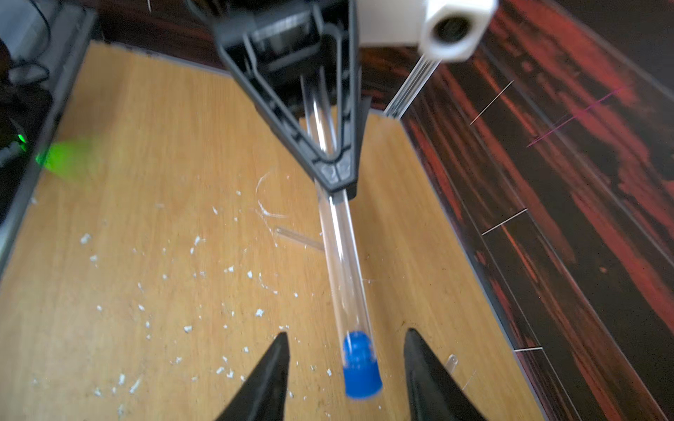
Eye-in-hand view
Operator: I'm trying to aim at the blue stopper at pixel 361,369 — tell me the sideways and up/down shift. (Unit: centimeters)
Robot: right: 0.8 cm; down: 1.4 cm
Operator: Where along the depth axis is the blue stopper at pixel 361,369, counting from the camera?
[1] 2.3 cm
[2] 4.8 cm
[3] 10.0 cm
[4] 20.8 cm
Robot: 3
